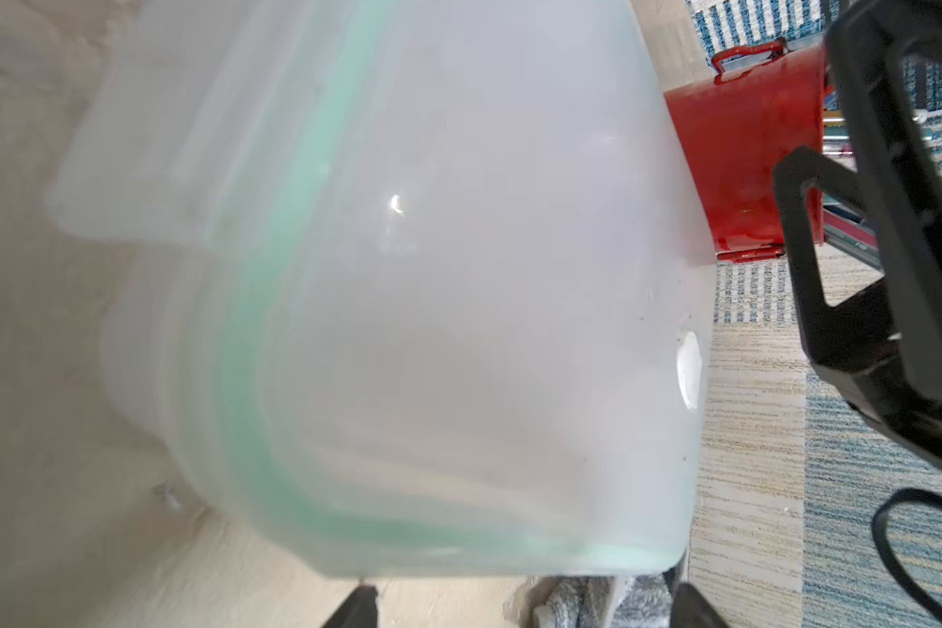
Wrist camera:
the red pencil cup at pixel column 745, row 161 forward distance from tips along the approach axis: 17.1 centimetres
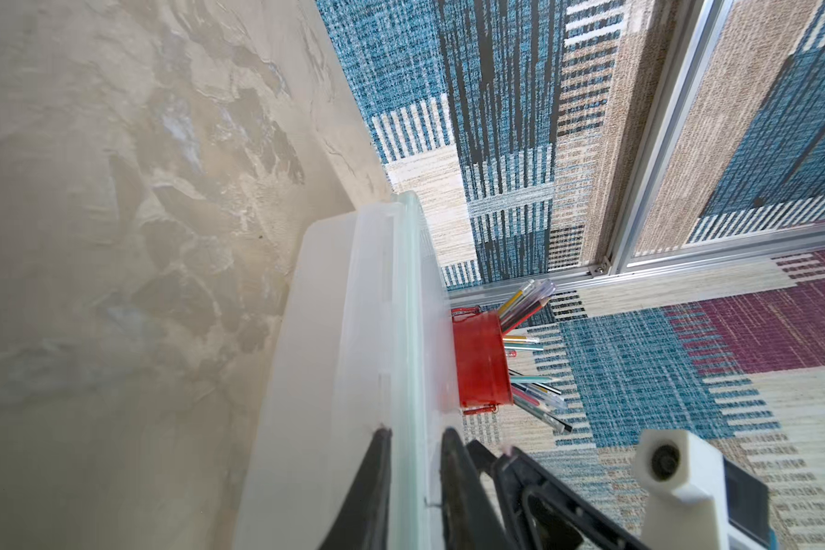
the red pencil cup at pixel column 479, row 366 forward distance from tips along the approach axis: 16.1 centimetres
